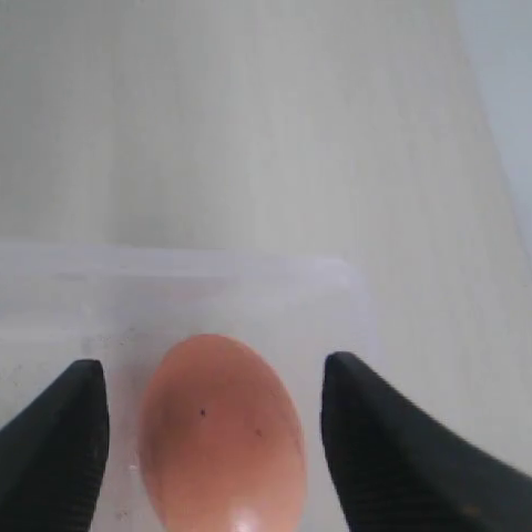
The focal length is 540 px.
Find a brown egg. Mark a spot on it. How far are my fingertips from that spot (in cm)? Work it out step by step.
Where the fingertips would meet: at (213, 398), depth ≈ 12.0 cm
Brown egg: at (222, 443), depth ≈ 12.6 cm
Ahead = object depth - fingertip depth = 12.6 - 12.0 = 0.6 cm
Right of the fingertips ≈ 0.2 cm
Down from the fingertips ≈ 1.2 cm
Total distance = √(ahead² + right² + down²) = √(0.6² + 0.2² + 1.2²) = 1.4 cm
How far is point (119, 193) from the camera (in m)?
0.184
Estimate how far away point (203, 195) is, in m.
0.206
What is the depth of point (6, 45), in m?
0.179
